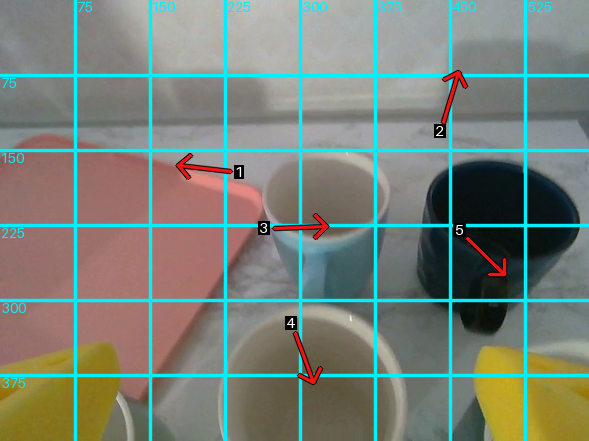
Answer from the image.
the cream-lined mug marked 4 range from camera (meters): 0.232
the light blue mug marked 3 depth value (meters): 0.286
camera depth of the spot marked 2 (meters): 0.421
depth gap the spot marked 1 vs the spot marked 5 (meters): 0.202
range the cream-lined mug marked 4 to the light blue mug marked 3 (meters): 0.114
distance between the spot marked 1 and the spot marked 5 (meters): 0.341
